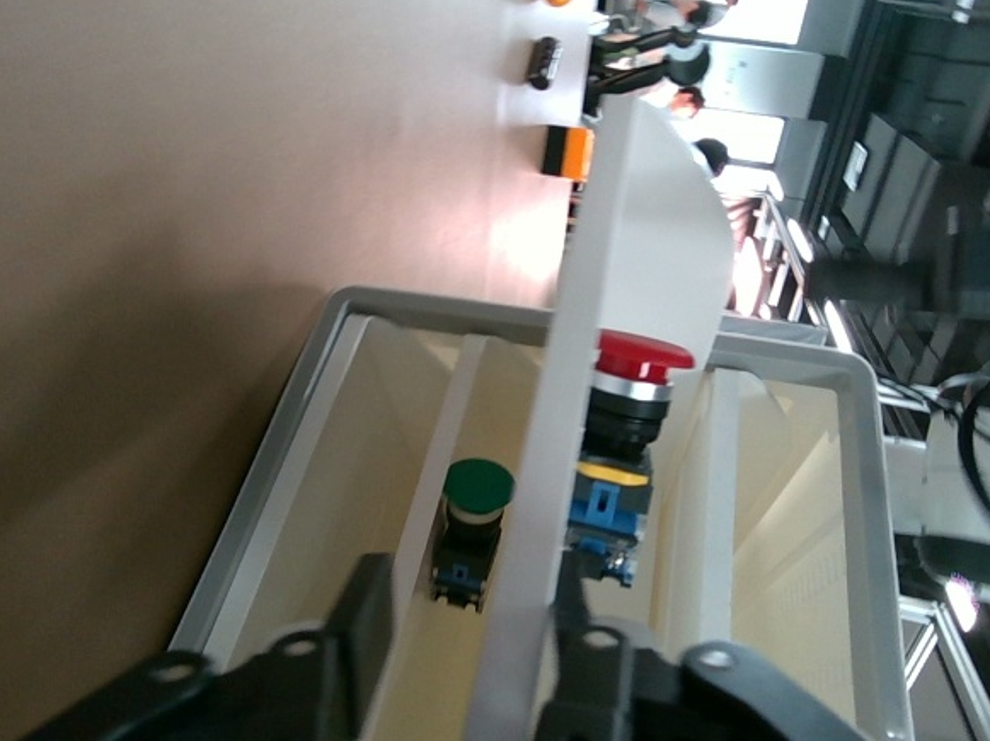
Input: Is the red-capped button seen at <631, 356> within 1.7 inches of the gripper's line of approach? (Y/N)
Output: N
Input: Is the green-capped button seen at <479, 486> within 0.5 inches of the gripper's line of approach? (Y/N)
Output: N
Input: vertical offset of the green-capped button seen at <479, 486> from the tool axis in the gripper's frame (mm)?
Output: down: 27 millimeters
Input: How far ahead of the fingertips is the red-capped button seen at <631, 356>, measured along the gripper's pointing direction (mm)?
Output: 53 millimeters
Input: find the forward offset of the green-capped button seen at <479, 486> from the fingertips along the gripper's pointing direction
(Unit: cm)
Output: 16.9 centimeters
